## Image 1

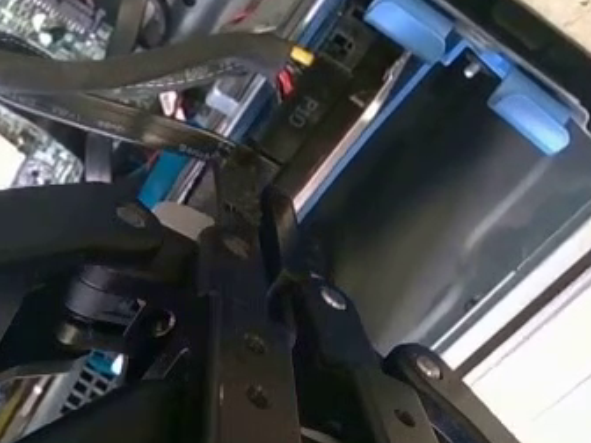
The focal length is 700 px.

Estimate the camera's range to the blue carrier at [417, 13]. Approx. 136 millimetres.
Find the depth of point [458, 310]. Approx. 173 millimetres.
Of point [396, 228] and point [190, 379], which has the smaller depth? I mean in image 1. Point [190, 379].
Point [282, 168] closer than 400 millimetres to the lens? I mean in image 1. Yes.
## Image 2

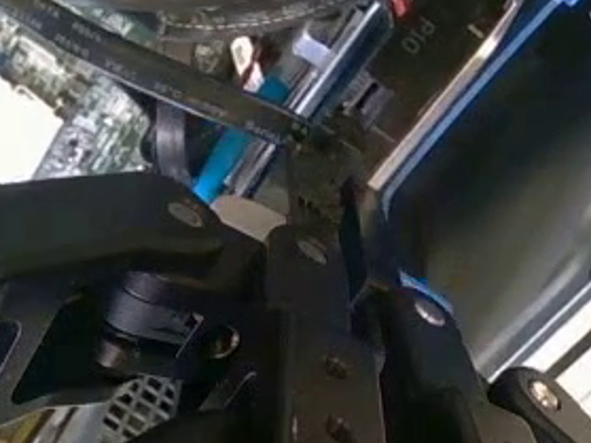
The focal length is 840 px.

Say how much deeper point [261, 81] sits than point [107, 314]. Approx. 141 millimetres.
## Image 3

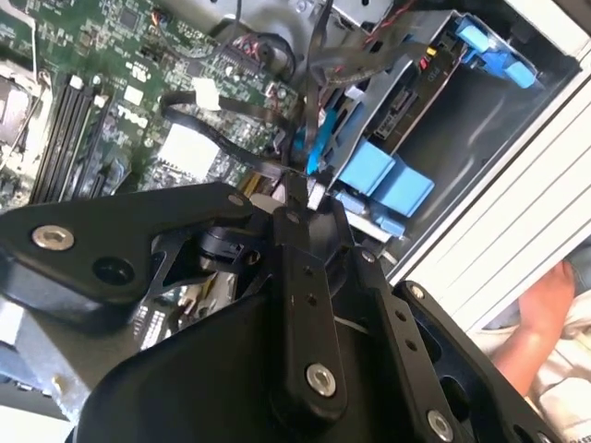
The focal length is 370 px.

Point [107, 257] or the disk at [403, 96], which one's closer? Point [107, 257].
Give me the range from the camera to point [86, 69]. Approx. 294 millimetres.
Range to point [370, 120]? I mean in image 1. Approx. 161 millimetres.
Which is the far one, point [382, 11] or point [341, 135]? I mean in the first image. Point [341, 135].
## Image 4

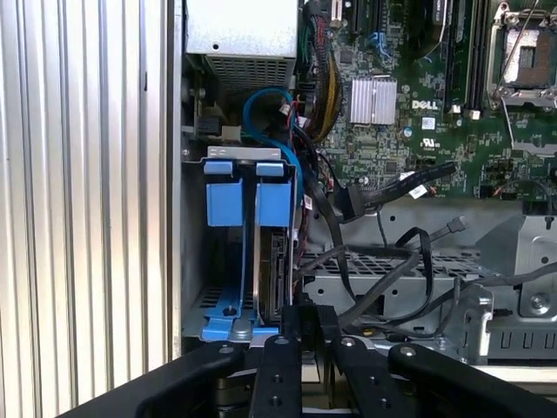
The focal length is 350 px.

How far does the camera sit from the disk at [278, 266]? Approx. 221 millimetres.
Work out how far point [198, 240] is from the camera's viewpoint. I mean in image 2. Approx. 106 millimetres.
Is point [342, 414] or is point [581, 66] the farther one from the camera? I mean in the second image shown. Point [581, 66].
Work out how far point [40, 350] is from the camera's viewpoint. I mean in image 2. Approx. 101 millimetres.
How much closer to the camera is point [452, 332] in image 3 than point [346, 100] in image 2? 72 millimetres.
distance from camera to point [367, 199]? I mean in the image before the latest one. Approx. 229 millimetres.
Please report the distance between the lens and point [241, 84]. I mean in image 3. Approx. 307 millimetres.
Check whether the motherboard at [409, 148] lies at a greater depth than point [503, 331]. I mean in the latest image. Yes.
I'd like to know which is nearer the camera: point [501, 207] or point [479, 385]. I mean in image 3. Point [479, 385].
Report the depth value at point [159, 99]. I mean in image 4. Approx. 355 millimetres.
